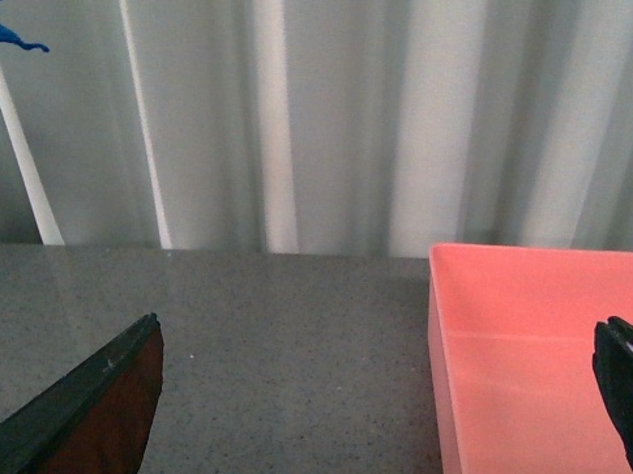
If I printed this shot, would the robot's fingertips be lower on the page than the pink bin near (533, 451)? No.
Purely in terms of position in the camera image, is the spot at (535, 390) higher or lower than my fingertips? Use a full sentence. The spot at (535, 390) is lower in the camera image.
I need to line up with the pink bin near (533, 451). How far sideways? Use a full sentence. For the fingers to line up with the pink bin, the hand should shift 0.160 m right.
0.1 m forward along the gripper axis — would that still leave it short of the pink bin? yes
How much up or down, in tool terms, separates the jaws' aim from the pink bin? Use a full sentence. Measured in the wrist cam image, the pink bin's vertical distance from the end effector's aim line is 0.307 m down.
